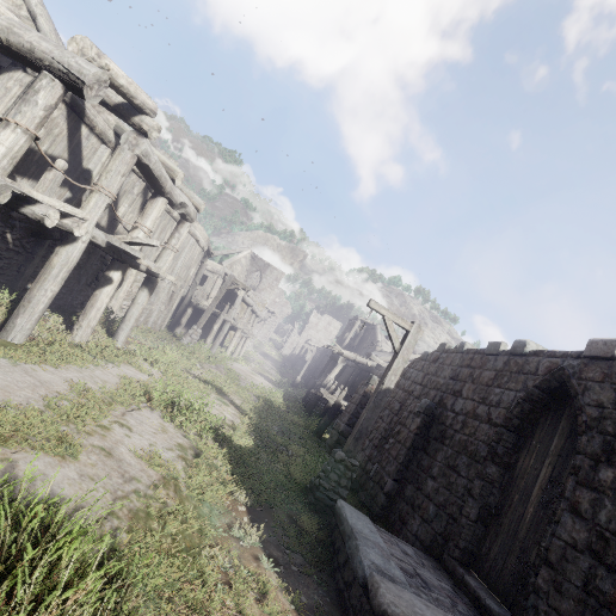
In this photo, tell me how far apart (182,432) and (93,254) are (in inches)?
302

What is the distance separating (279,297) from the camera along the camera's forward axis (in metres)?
74.2

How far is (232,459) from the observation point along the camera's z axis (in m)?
8.07

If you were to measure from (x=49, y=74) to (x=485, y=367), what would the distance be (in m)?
10.5

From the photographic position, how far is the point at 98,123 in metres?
9.59

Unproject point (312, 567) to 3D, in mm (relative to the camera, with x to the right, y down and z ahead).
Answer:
(63, 3977, 6132)

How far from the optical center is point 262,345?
67418mm

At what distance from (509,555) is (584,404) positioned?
9.56ft

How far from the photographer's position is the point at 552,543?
5805 mm

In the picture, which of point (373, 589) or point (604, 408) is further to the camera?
point (604, 408)

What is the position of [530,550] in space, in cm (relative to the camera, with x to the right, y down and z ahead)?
(362, 393, 644)

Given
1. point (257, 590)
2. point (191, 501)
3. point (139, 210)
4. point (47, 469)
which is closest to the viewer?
point (47, 469)

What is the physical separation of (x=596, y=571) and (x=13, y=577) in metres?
6.37

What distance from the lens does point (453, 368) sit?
10.9 m

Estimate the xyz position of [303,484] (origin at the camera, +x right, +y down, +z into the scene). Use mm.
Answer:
(-101, 4148, 9332)

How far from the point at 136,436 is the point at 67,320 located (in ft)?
19.5

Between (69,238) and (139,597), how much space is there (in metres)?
6.61

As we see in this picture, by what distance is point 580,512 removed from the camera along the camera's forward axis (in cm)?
564

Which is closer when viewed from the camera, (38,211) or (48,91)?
(48,91)

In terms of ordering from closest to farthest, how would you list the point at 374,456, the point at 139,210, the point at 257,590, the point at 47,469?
the point at 47,469 < the point at 257,590 < the point at 374,456 < the point at 139,210

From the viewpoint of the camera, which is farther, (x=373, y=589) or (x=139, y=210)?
(x=139, y=210)

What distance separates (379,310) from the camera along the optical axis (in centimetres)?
942

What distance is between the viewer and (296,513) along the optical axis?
24.9ft
